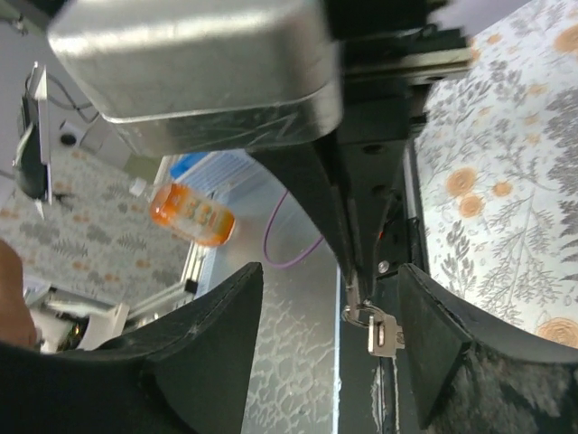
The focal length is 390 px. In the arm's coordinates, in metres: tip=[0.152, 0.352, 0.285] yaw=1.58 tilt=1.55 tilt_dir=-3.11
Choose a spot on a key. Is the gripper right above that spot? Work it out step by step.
Key: at (386, 334)
Where the gripper would land: (551, 403)
Error right in the picture ≈ -0.008 m
Error up in the picture ≈ -0.009 m, ignoring height (the point only appears above the landing spot because of the viewpoint)
Picture right, in the arm's axes = (cos(yaw), sin(yaw)) = (cos(1.58), sin(1.58)) = (-0.009, 1.000)
Picture up, in the arm's axes = (-sin(yaw), cos(yaw)) = (-1.000, -0.009)
Move = error right × picture right + error up × picture up = -0.008 × (-0.009, 1.000) + (-0.009) × (-1.000, -0.009) = (0.009, -0.008) m
Target = tip + move = (0.152, 0.352) + (0.009, -0.008) = (0.161, 0.344) m
Distance to move = √(0.009² + (-0.008)²) = 0.012 m
Lined up (within 0.02 m)? 0.012 < 0.02, so yes
